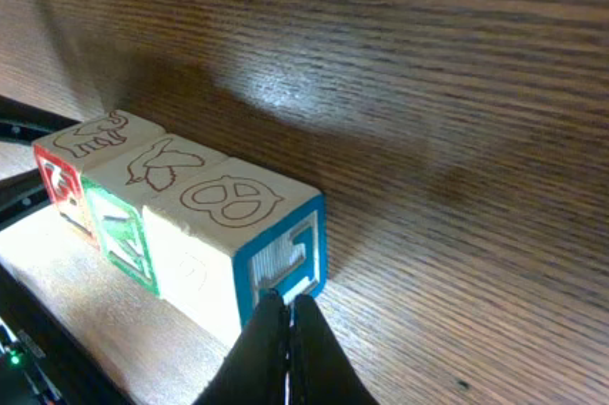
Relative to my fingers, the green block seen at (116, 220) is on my left.
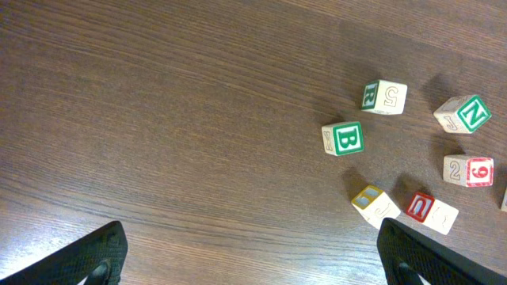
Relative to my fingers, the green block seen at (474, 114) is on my right.
